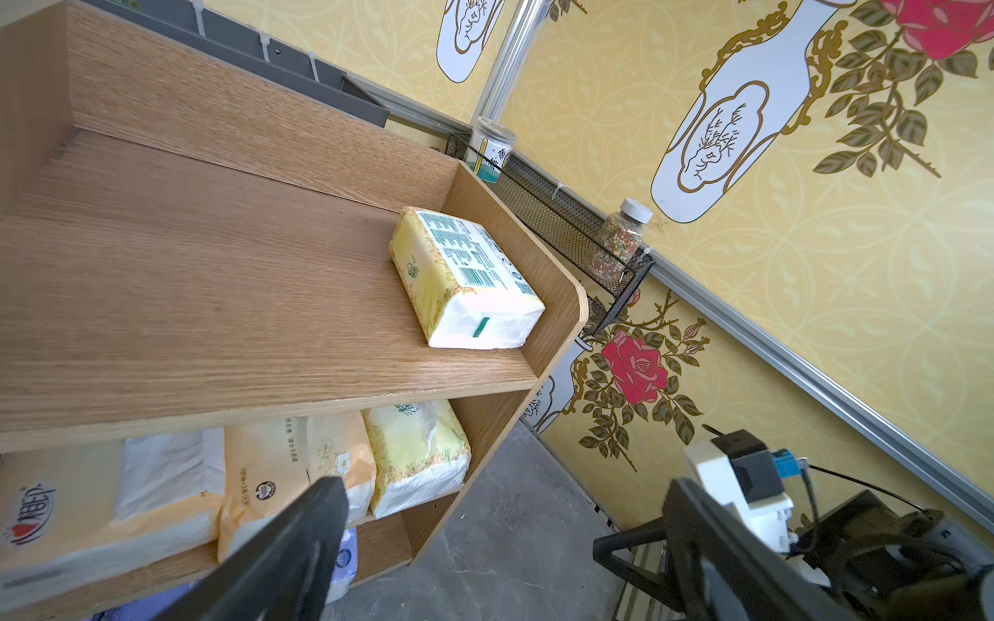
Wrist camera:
Along the tool axis, the cream tissue pack seen at (478,307) sits beyond the tool tip by 156 mm.
Relative to my fingers, the cream tissue pack seen at (478,307) is on my left.
